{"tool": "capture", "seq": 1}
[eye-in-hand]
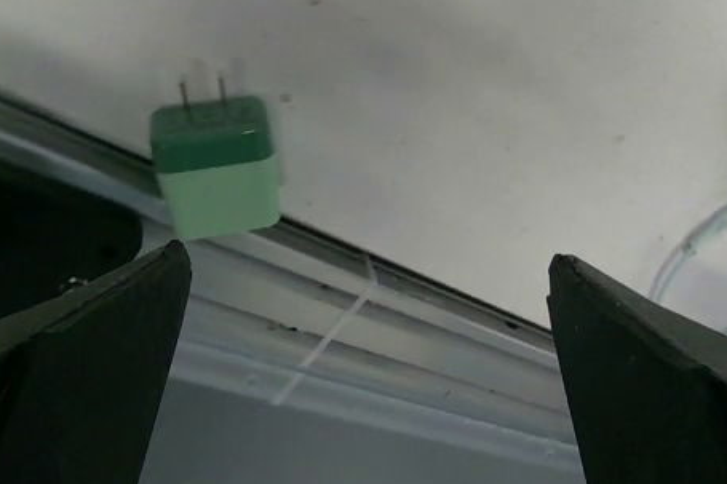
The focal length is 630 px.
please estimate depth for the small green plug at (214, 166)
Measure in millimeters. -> 217 millimeters
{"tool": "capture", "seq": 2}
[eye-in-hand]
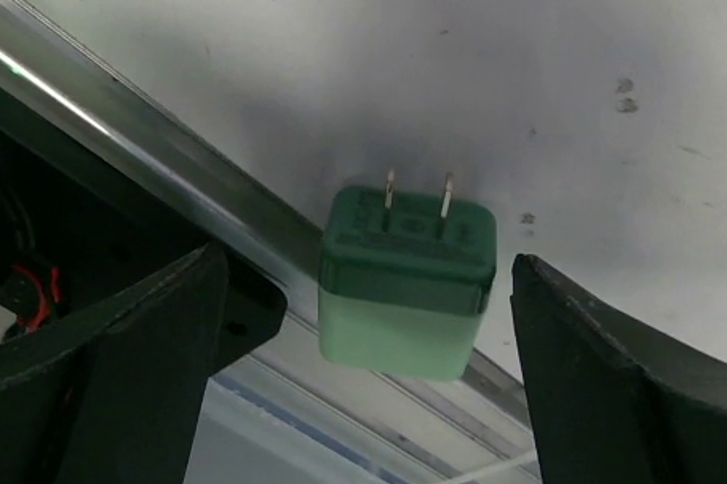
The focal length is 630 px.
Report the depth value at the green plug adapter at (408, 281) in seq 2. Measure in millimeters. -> 142 millimeters
